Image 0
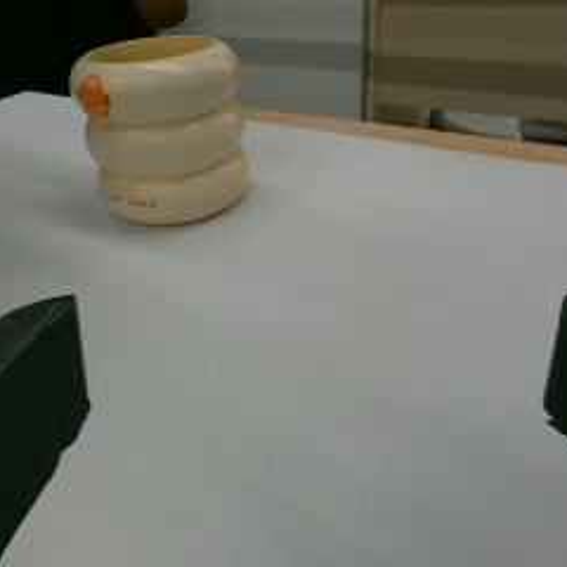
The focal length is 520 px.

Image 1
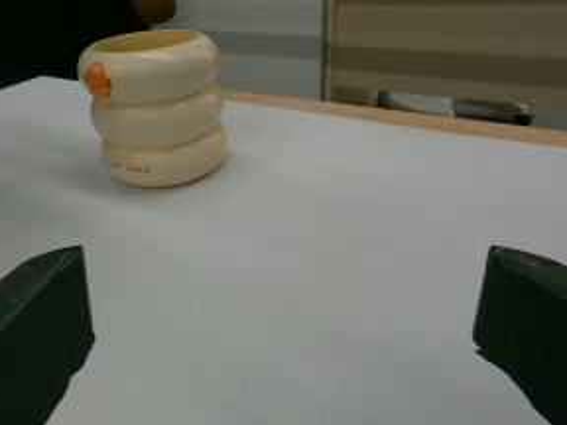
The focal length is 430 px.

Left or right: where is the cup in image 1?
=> left
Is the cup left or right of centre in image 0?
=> left
